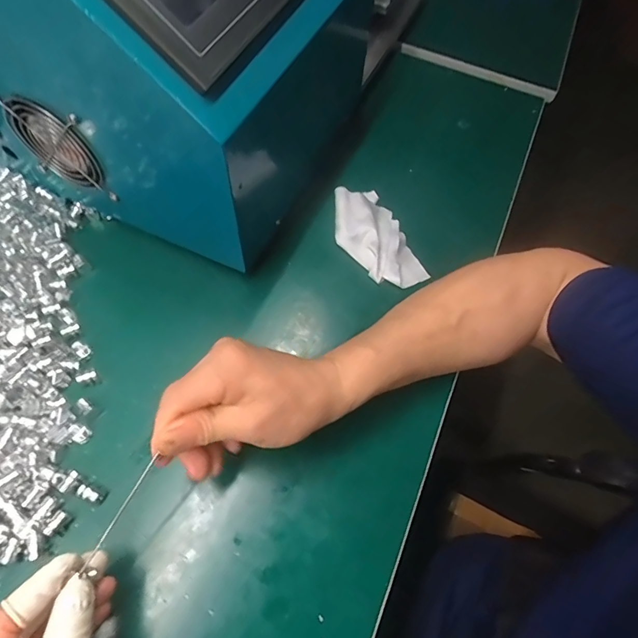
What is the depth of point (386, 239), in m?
0.415
